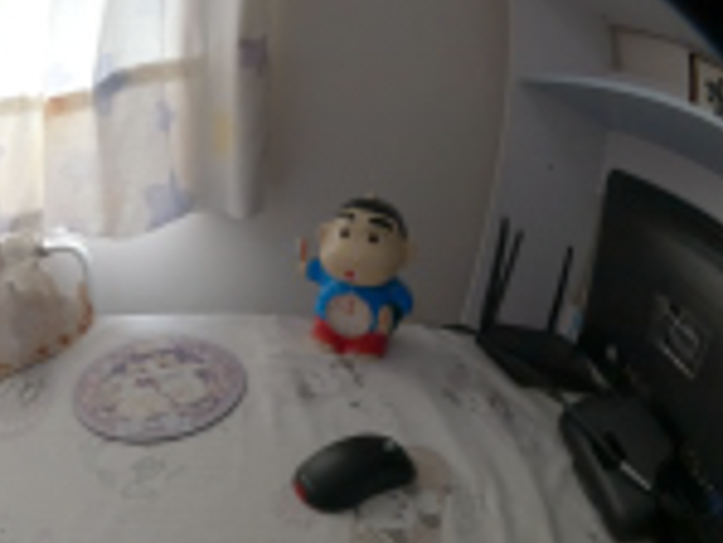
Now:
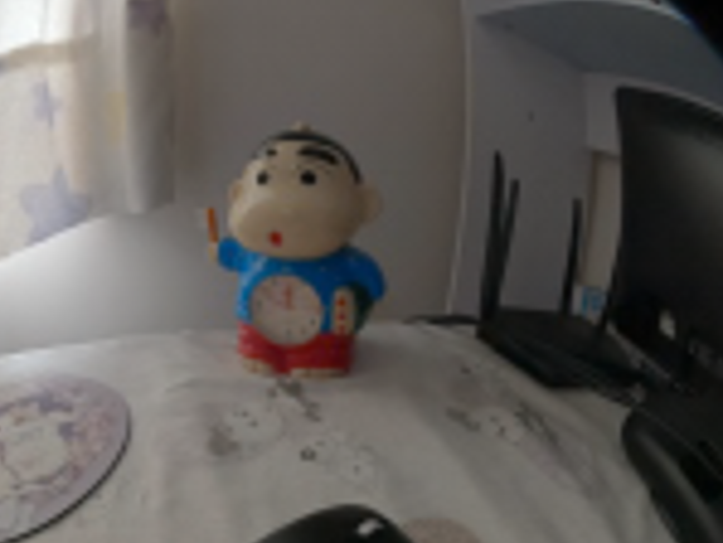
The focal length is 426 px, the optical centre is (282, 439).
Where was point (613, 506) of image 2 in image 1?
[541, 462]
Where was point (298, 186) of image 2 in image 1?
[366, 243]
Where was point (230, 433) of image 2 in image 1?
[309, 387]
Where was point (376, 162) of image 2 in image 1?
[420, 194]
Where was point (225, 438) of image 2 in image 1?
[307, 390]
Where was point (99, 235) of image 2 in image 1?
[199, 226]
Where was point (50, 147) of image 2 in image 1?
[168, 153]
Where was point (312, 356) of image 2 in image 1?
[361, 345]
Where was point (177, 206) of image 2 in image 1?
[267, 214]
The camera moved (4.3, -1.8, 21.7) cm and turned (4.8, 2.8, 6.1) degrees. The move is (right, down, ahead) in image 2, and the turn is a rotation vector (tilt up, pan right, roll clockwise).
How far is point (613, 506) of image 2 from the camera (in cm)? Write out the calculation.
Match in image 1: (541, 462)
Lens distortion: too large to triangulate
Estimated depth ≈ 25.2 cm
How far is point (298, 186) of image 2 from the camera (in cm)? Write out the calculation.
Match in image 1: (366, 243)
Lens distortion: too large to triangulate
Estimated depth ≈ 27.4 cm
